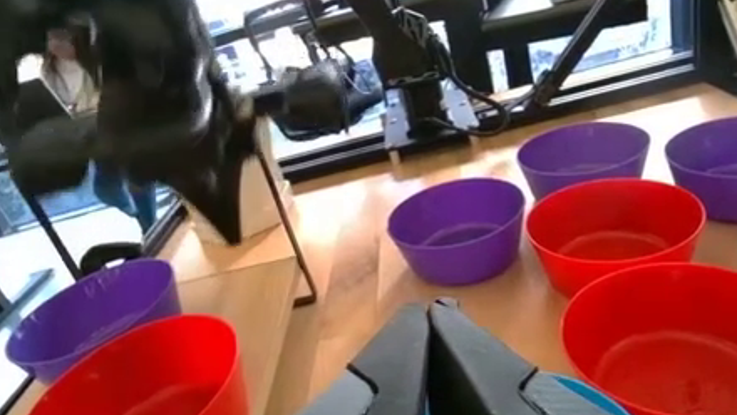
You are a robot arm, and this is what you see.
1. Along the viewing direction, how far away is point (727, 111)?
59.0 centimetres
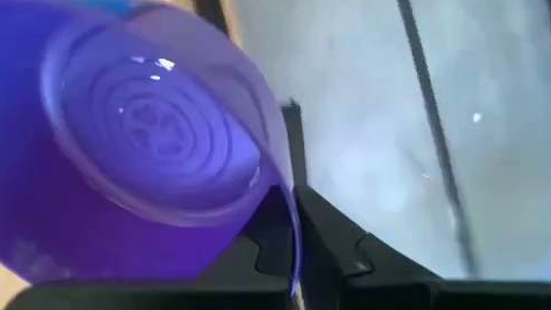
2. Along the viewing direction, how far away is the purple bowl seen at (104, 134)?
13.7 centimetres
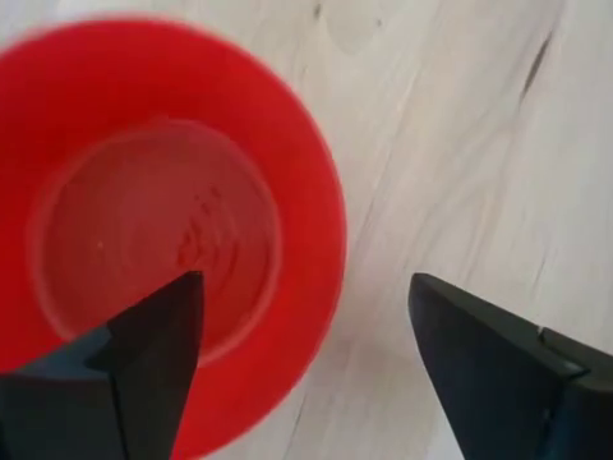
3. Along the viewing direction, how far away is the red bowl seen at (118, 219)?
16.7 centimetres
